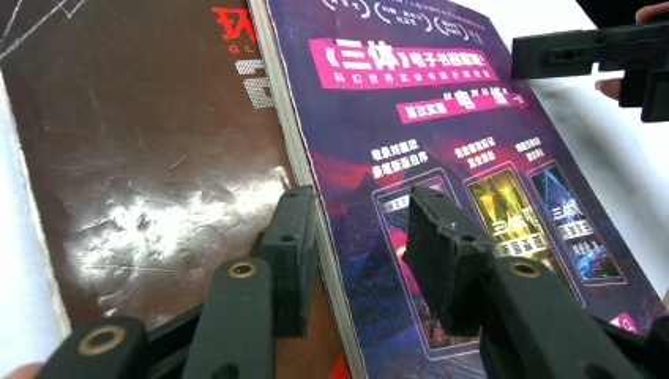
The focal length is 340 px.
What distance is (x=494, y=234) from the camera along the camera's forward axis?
0.476ft

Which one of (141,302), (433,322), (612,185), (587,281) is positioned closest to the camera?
(141,302)

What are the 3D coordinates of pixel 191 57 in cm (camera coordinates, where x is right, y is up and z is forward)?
(-5.1, 4.8, 12.2)

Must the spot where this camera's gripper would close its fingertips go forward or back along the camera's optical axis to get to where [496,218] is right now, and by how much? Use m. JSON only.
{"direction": "forward", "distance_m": 0.037}

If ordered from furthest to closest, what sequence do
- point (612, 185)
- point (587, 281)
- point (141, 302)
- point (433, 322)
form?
point (612, 185)
point (587, 281)
point (433, 322)
point (141, 302)

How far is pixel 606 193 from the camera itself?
0.229 m

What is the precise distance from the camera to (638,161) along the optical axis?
276 mm

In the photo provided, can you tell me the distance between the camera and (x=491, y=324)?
66 mm

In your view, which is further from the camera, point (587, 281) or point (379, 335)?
point (587, 281)

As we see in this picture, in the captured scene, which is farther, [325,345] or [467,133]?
[467,133]

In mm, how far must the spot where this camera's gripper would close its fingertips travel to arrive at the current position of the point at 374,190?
15

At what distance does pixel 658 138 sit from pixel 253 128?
15.61 inches

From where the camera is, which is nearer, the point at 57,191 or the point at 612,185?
the point at 57,191

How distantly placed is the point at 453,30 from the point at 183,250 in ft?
0.634

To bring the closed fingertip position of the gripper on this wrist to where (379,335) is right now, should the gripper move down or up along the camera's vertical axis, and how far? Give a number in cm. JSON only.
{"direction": "down", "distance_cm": 3.7}

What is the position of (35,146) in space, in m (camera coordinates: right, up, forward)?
(-0.077, 0.011, 0.088)

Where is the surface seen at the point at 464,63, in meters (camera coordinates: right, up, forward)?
(0.074, 0.071, 0.193)

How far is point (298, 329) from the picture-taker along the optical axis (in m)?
0.072

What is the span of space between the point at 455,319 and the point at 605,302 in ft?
0.437

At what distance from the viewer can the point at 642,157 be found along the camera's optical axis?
0.937ft

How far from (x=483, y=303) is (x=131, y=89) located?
0.115 m

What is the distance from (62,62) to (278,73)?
6.6 cm

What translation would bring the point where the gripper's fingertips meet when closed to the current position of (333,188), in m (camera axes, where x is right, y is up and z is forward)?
(-0.010, 0.008, 0.003)

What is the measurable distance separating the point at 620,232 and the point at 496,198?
0.124m

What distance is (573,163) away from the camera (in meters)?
0.206

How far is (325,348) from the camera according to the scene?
0.103m

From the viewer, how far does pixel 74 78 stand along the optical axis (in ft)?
0.328
